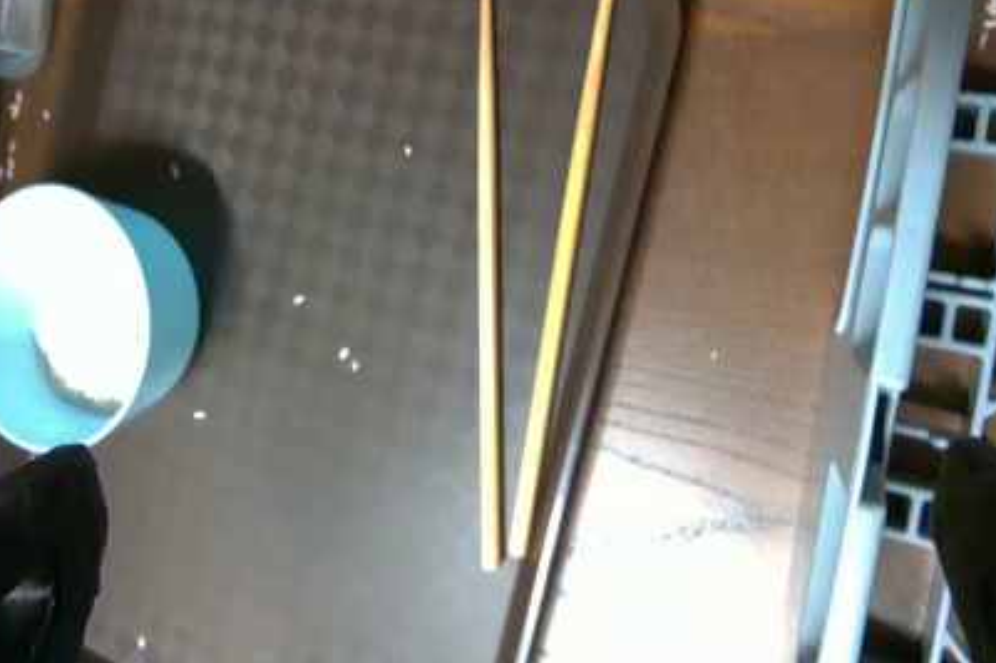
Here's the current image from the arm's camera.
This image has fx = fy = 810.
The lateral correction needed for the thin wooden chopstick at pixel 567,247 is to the right.
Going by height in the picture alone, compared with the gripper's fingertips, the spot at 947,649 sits lower.
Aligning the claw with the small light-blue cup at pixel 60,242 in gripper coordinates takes 22.4 cm left and 10.0 cm down.
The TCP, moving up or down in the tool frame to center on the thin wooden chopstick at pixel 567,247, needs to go 7.6 cm down.
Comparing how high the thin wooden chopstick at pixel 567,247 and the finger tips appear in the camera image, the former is higher.
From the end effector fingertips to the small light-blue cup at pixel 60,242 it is 36.5 cm.
